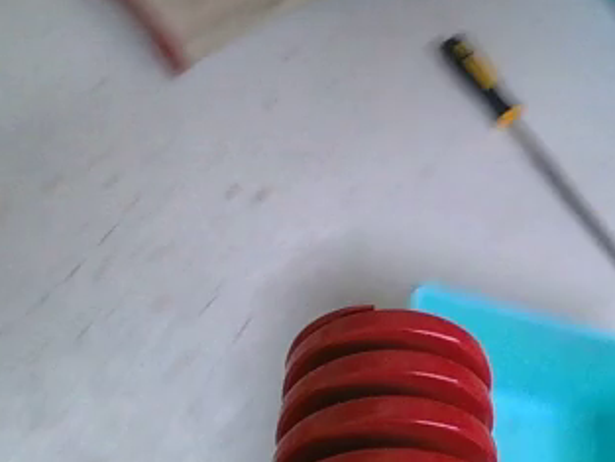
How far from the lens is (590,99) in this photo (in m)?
0.487

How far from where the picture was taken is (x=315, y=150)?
396 millimetres

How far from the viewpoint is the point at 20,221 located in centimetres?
32.9

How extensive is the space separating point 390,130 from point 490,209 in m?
0.069

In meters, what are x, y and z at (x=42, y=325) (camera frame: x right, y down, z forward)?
(-0.104, 0.038, 0.310)

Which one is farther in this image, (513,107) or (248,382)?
(513,107)

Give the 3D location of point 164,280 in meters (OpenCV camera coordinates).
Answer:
(-0.061, 0.022, 0.336)

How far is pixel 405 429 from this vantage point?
0.091 metres

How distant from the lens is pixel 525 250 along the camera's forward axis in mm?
408

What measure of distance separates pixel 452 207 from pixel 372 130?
0.059m

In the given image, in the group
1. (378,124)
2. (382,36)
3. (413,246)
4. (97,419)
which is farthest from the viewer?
(382,36)

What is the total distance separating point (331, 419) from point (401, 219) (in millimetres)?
303

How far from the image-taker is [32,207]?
1.094 ft

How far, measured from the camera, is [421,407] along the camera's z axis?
0.303 ft

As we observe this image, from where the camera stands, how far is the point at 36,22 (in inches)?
14.96

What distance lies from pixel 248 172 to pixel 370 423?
292mm

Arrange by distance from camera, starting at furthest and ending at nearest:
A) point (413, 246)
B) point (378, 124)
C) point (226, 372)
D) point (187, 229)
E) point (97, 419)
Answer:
point (378, 124) > point (413, 246) > point (187, 229) > point (226, 372) > point (97, 419)

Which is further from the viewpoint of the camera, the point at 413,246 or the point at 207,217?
the point at 413,246

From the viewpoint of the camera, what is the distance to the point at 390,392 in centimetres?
9.8

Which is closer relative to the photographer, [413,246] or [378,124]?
[413,246]

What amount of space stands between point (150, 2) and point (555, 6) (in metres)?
0.280

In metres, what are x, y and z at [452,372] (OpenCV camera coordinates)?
(0.019, 0.019, 0.098)

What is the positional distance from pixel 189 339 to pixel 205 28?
0.158 m
